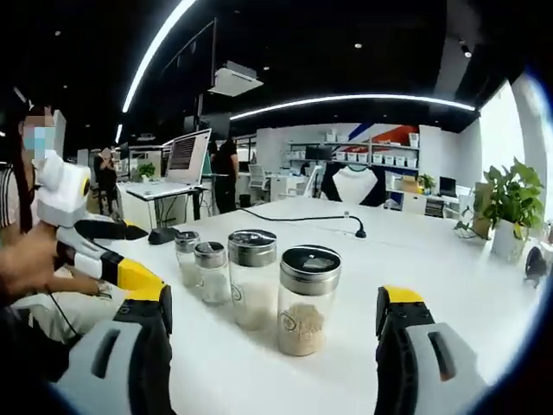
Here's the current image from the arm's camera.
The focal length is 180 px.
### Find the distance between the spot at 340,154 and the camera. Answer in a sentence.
The depth is 4.96 m.

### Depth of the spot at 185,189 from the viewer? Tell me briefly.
Maybe 0.64 m.

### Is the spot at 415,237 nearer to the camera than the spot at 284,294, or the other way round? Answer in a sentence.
The spot at 284,294 is nearer the lens.

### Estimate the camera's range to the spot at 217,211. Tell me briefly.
Roughly 2.32 m.

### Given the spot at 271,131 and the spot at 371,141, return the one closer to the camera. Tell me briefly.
Going with the spot at 371,141.

